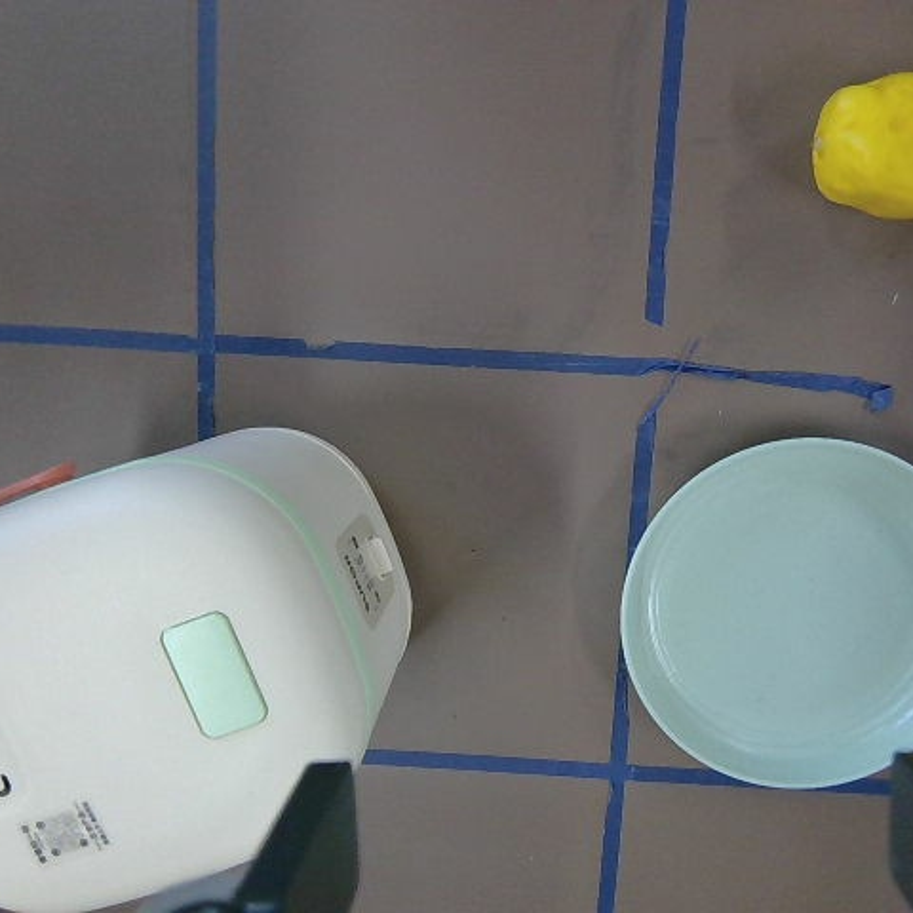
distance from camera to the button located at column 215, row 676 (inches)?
12.6 inches.
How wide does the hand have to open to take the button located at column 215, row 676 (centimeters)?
2.7 centimeters.
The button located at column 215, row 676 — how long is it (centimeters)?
4.5 centimeters.
